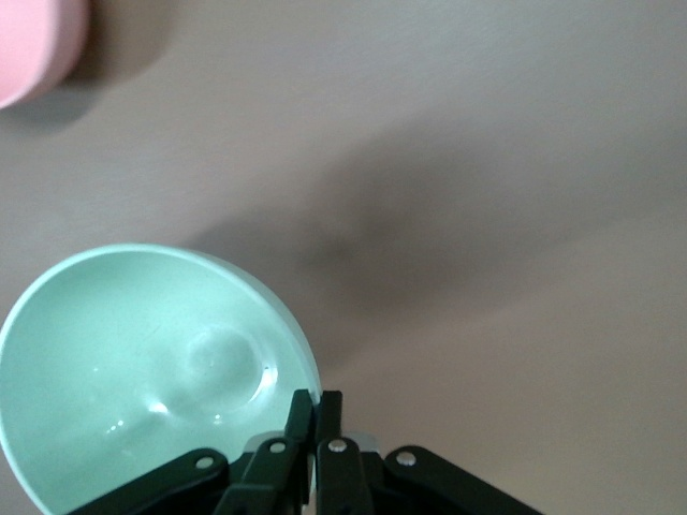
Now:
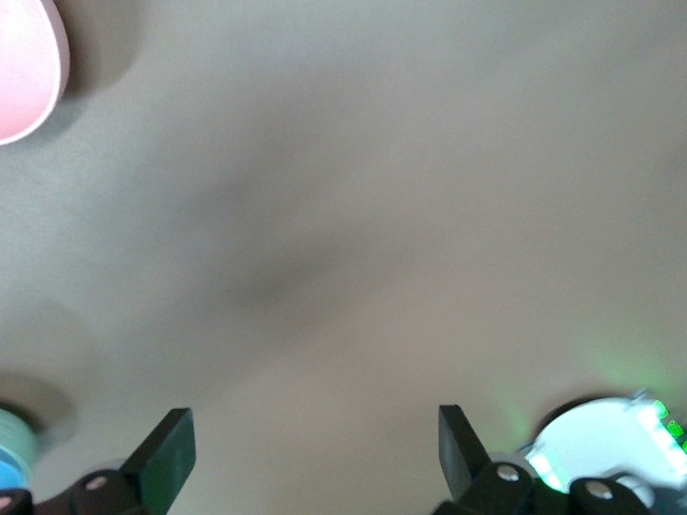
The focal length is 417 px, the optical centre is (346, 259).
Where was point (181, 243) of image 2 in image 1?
hidden
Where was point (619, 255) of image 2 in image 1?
out of view
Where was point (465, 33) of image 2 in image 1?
[563, 75]
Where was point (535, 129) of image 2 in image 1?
[647, 217]
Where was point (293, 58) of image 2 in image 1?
[333, 77]
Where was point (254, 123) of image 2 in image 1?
[274, 150]
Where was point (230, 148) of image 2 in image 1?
[240, 175]
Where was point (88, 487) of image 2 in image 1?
on the gripper
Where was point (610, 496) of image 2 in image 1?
on the gripper
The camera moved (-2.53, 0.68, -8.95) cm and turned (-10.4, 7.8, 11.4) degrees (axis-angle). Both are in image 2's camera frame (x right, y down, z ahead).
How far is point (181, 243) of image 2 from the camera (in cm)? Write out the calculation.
Same point in image 1: hidden, so can't triangulate
Depth by eye ≈ 37.8 cm
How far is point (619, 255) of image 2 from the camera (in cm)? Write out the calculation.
Same point in image 1: out of view, so can't triangulate
Depth by eye ≈ 42.5 cm
